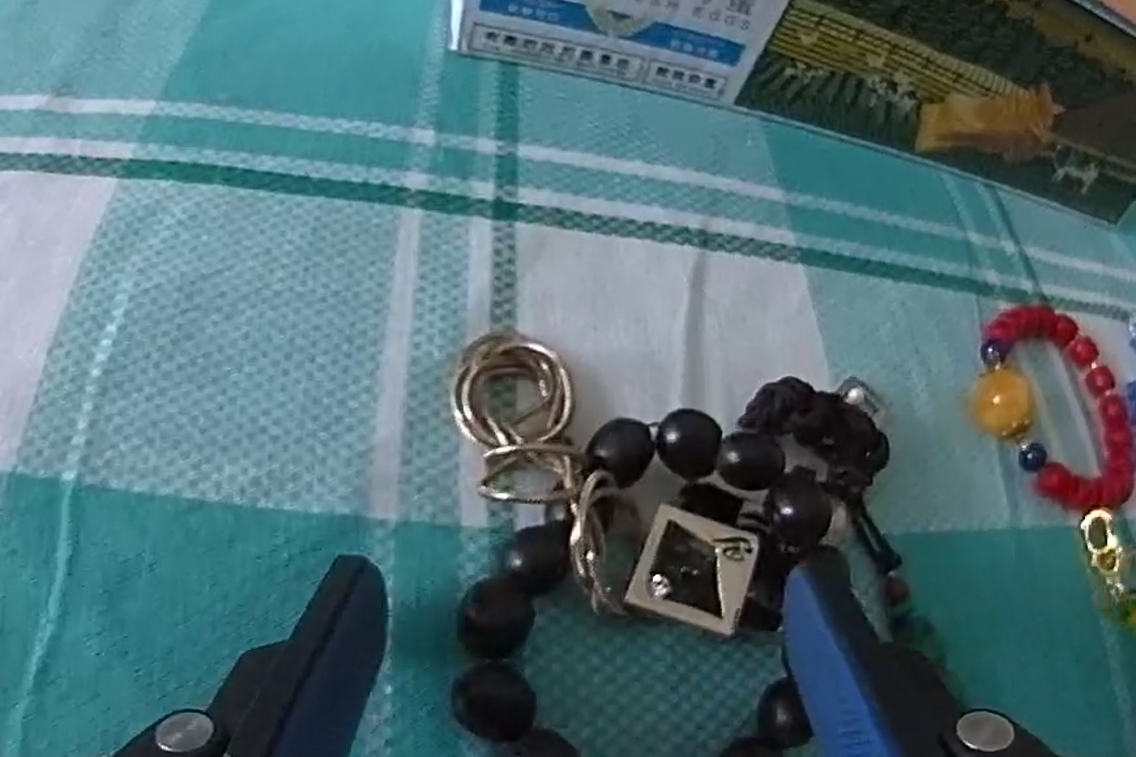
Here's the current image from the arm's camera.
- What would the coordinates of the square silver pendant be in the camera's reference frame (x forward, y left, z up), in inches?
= (5.4, -0.8, -1.4)
